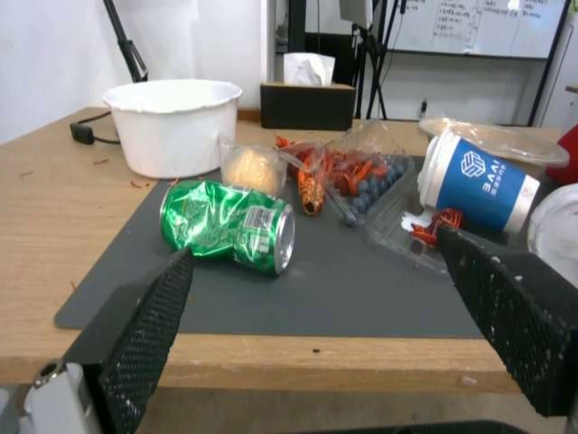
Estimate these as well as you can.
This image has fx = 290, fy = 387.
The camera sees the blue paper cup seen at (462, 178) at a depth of 367 millimetres.
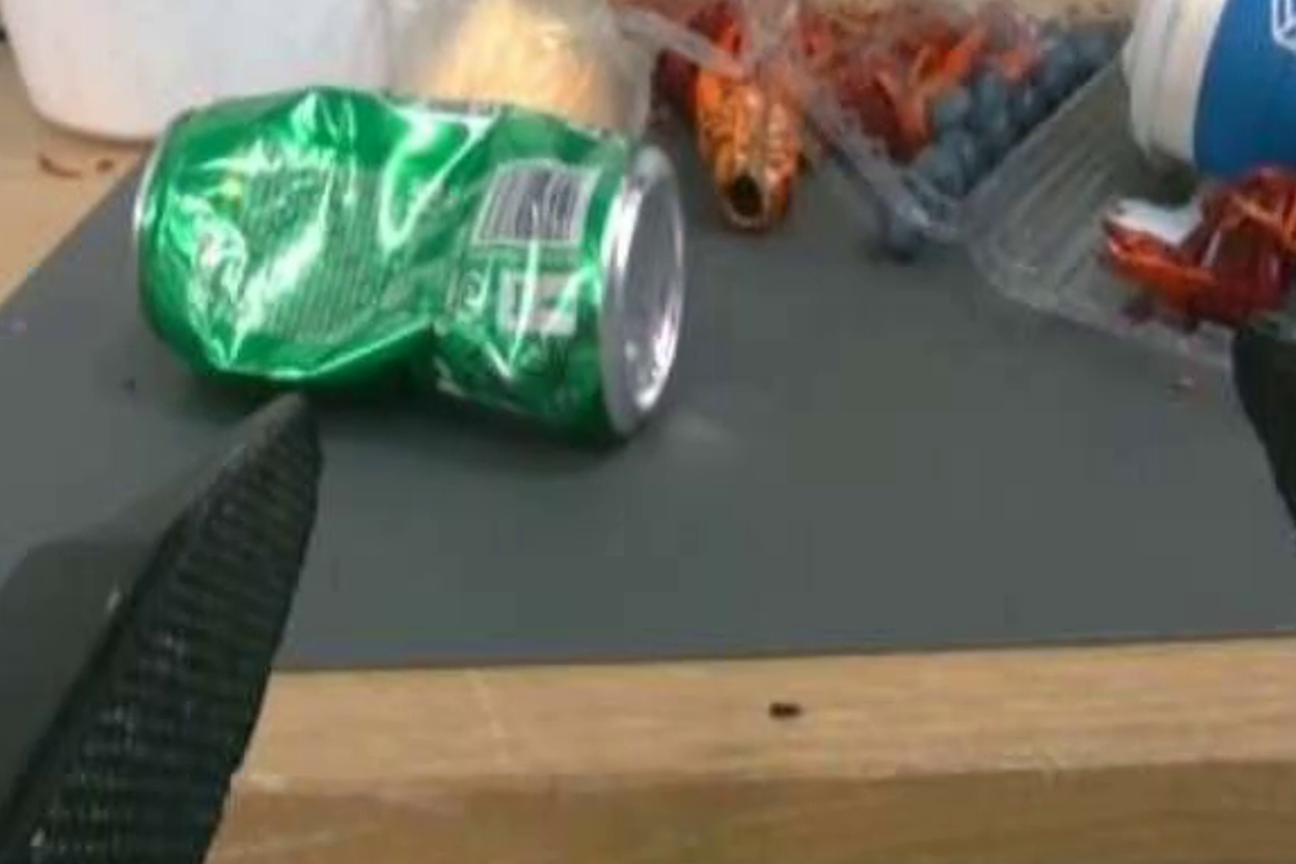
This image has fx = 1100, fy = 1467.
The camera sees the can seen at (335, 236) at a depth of 291 millimetres.
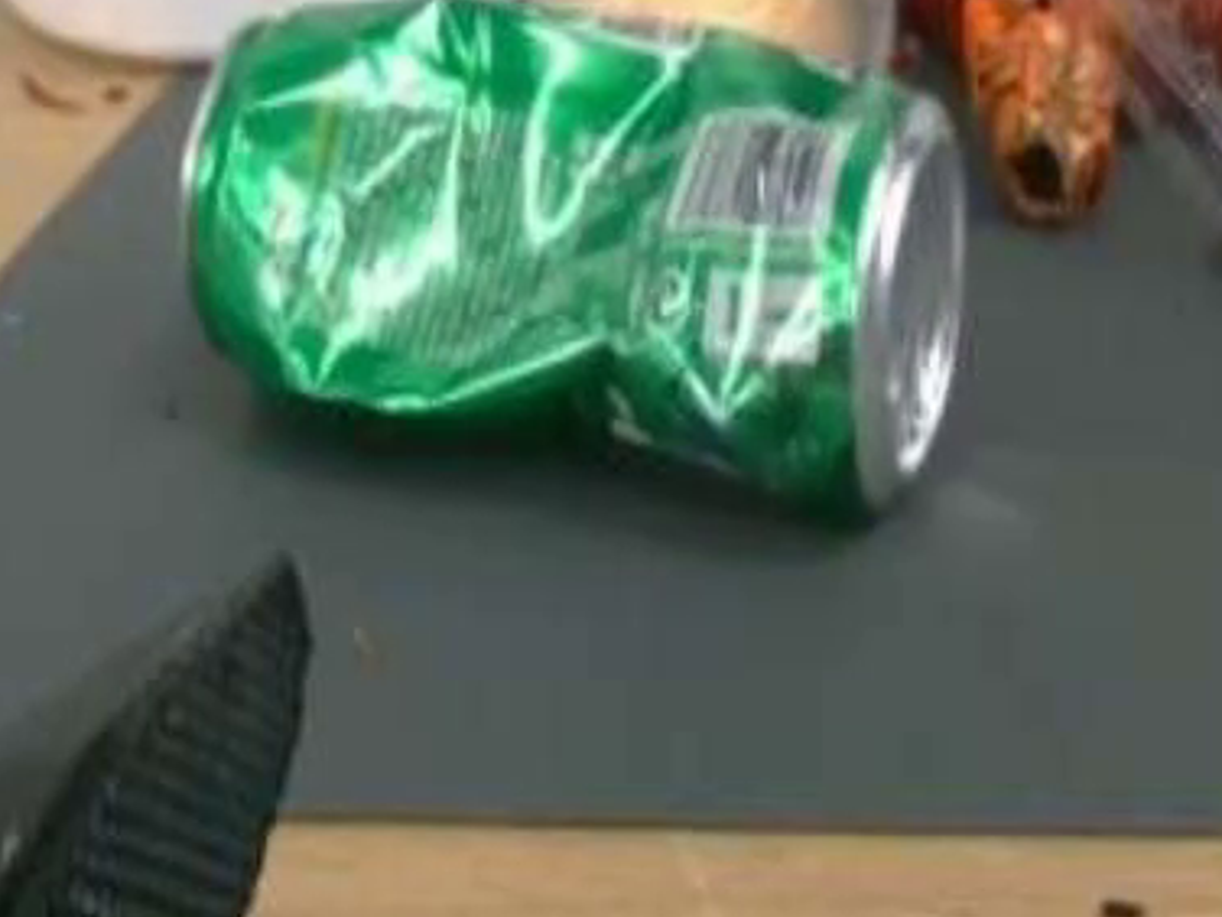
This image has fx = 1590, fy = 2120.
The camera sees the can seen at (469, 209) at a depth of 292 millimetres.
